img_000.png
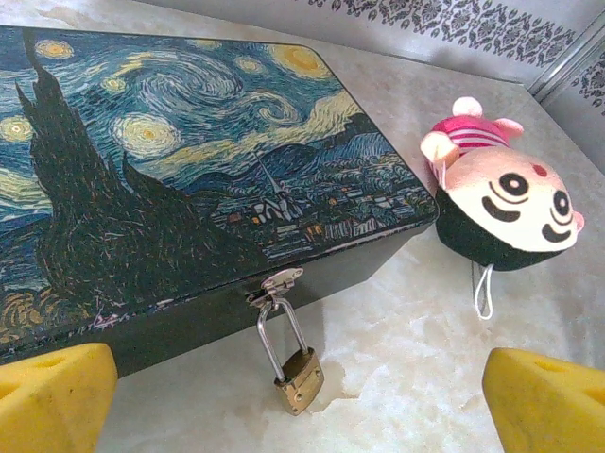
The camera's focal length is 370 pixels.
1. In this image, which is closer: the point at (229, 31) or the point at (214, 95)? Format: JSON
{"value": "point at (214, 95)"}
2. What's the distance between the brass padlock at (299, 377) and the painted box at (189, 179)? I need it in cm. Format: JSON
{"value_cm": 12.0}
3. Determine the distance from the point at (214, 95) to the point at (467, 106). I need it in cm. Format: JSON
{"value_cm": 28.5}
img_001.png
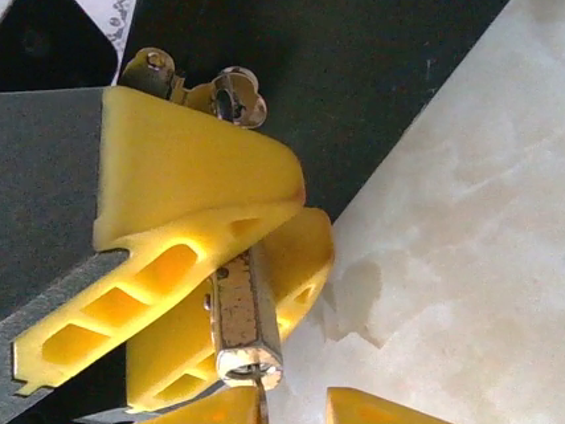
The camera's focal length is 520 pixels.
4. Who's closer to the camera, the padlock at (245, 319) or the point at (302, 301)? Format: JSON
{"value": "padlock at (245, 319)"}
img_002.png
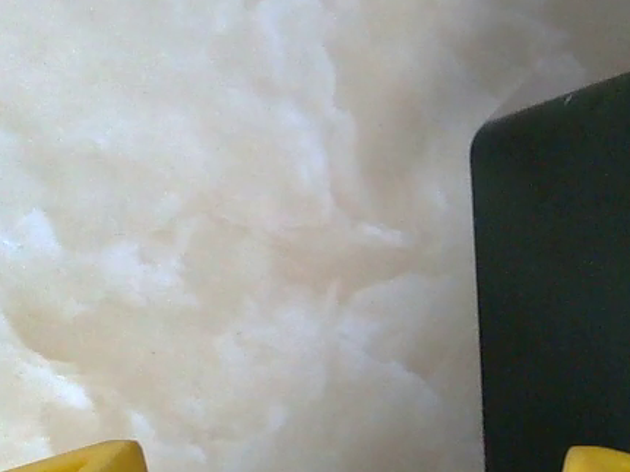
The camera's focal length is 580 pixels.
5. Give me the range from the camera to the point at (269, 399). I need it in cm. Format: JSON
{"value_cm": 14.4}
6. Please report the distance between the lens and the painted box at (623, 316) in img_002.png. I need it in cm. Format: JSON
{"value_cm": 11.7}
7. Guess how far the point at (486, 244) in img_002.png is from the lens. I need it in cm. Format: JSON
{"value_cm": 16.4}
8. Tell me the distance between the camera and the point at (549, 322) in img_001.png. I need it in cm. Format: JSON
{"value_cm": 10.0}
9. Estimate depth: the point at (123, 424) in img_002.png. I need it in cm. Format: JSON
{"value_cm": 13.2}
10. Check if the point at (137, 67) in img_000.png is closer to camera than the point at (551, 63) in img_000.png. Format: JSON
{"value": true}
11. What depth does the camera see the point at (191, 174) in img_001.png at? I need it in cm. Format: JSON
{"value_cm": 9.2}
